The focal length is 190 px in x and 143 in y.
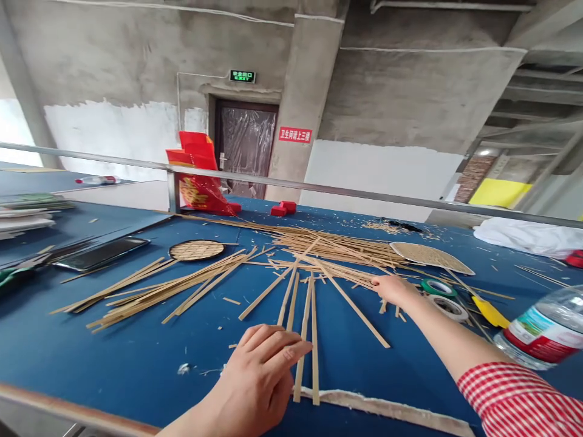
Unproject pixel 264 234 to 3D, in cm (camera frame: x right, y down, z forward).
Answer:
(-10.4, 7.9, 71.4)

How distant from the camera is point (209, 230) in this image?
700 mm

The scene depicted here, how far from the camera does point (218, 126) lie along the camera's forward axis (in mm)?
2745

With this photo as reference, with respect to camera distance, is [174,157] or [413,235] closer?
[174,157]

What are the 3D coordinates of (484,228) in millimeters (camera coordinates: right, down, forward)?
(1181, 81, 1204)

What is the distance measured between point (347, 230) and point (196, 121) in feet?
9.64

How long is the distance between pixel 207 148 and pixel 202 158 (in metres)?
0.07

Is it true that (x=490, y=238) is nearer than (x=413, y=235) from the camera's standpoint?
No

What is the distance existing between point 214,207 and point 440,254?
3.114 feet

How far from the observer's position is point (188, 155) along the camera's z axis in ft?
2.32

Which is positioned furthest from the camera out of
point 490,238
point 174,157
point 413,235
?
point 490,238

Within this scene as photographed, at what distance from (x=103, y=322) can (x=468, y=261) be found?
43.49 inches

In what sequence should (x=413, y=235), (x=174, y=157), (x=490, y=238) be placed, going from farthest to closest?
(x=490, y=238)
(x=413, y=235)
(x=174, y=157)

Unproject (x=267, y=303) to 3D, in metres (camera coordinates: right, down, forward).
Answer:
(-0.048, 0.225, 0.381)

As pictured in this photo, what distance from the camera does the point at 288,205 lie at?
1.03 metres

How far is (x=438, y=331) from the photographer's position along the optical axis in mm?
288

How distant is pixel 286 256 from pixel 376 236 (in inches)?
20.35

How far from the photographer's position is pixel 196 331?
11.86 inches

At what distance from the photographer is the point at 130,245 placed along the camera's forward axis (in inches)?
20.39

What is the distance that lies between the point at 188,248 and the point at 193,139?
57.5 centimetres

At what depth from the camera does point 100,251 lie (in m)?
0.48

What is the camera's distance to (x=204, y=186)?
2.470 feet
